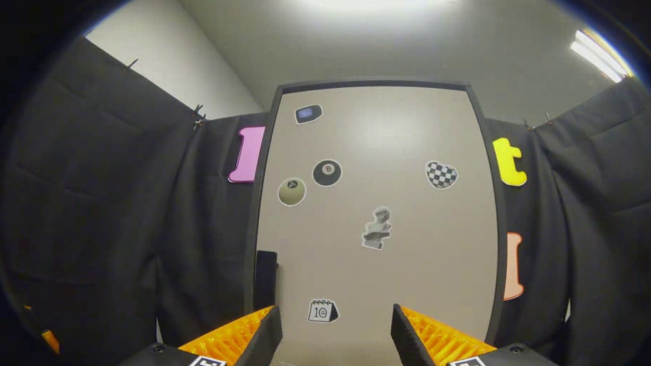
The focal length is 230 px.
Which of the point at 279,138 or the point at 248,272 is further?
the point at 279,138

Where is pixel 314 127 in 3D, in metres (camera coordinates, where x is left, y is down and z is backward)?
(0.018, -0.100, -0.348)

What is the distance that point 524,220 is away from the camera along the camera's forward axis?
0.68m

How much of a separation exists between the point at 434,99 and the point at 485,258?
0.963 feet

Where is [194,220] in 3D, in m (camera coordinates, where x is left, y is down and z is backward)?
(0.495, 0.142, -0.740)

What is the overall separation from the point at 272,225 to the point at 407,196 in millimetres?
184

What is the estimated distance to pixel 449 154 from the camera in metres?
0.29

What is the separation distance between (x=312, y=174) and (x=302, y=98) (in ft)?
0.56

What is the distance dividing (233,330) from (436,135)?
0.35 metres

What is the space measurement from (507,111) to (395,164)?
220.7 centimetres

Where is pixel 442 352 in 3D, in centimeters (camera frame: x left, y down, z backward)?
(-5.2, 8.3, -6.3)

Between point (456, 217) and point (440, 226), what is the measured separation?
0.090ft

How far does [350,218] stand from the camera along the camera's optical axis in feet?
0.92

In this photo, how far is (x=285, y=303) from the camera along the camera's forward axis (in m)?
0.25

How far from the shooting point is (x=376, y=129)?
328 mm

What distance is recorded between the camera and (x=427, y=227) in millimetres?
258

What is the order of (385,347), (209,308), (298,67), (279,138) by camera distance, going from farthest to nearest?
(298,67), (209,308), (279,138), (385,347)

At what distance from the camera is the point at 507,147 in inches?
32.38

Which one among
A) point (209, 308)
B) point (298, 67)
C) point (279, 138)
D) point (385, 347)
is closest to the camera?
point (385, 347)

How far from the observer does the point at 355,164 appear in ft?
1.02

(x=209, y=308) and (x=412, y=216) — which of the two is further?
(x=209, y=308)

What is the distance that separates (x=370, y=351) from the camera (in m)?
0.20

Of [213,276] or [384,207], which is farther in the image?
[213,276]
